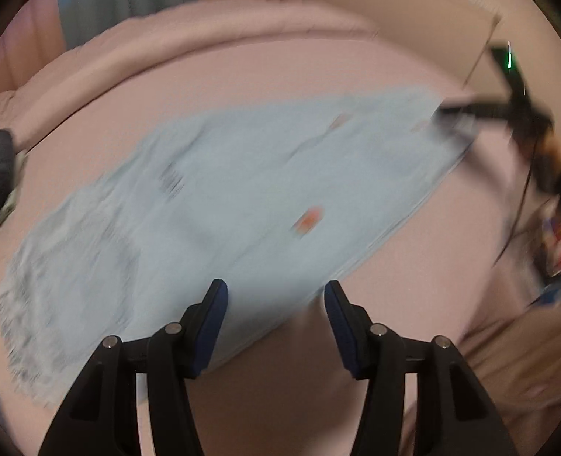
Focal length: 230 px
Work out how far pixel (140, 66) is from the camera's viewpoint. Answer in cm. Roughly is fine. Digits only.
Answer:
33
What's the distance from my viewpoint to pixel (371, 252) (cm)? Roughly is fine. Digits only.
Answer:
14
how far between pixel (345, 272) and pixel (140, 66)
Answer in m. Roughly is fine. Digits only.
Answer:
0.54
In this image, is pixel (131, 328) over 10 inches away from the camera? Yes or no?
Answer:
no
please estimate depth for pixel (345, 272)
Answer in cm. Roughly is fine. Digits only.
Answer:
14
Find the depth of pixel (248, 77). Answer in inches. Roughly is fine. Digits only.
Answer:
11
